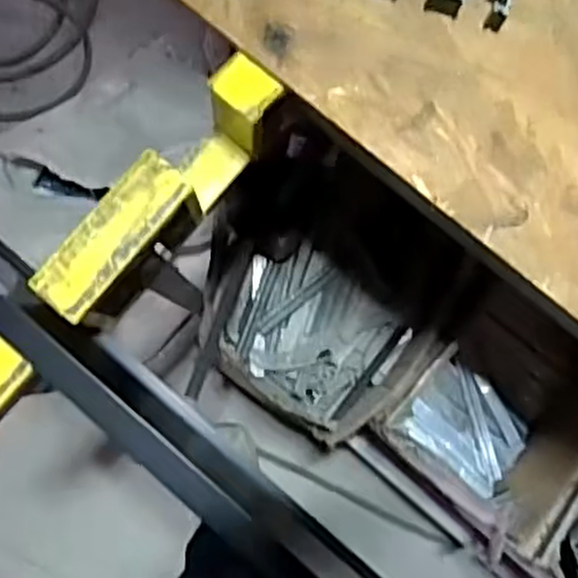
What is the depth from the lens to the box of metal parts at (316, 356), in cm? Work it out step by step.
Edges: (245, 271), (413, 385)
Real size across the view ≈ 27.0 cm
Size in the image = √((413 − 245)² + (385 − 271)²) = 203 px
Focal length ≈ 770 px
Distance from the camera = focal length × real size / size in the image = 770 × 27.0 / 203 = 102.4 cm
